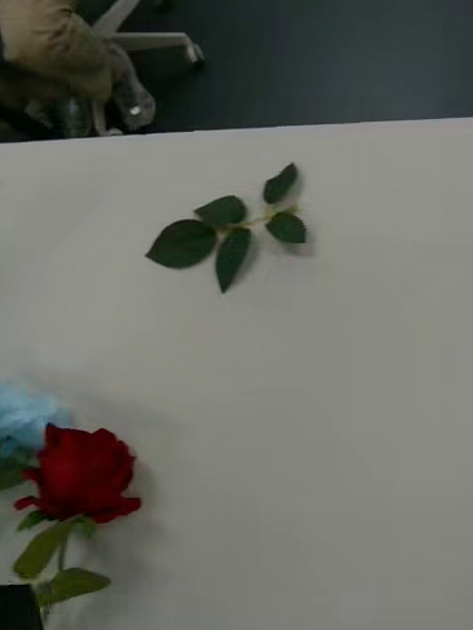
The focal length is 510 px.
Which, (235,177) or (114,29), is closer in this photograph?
(235,177)

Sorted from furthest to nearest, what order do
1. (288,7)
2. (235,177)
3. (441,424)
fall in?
(288,7)
(235,177)
(441,424)

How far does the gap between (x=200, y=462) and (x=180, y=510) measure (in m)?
0.04

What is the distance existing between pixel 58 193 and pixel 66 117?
1.30 metres

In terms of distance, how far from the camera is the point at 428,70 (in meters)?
1.41

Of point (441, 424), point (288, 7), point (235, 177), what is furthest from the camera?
point (288, 7)

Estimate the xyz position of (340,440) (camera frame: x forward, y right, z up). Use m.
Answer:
(0.352, 0.073, -0.089)

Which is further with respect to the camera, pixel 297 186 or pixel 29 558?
pixel 297 186

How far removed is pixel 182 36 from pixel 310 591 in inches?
70.04

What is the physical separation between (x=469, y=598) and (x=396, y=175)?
30.8cm

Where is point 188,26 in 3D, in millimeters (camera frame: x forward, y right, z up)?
(1897, -174, 1041)

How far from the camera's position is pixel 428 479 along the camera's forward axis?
0.32 m

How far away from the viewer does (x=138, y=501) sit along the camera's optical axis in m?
0.40

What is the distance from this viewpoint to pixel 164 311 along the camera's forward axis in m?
0.46

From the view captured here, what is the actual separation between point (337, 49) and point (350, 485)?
1.55 meters

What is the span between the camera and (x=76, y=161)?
0.59 meters

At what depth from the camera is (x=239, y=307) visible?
428 millimetres

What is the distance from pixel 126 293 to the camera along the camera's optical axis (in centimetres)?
48.7

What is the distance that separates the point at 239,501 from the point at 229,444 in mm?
43

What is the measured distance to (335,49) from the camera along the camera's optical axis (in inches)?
62.07

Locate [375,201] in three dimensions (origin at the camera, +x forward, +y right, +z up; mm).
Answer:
(413, 112, 91)

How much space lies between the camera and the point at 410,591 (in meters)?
0.30
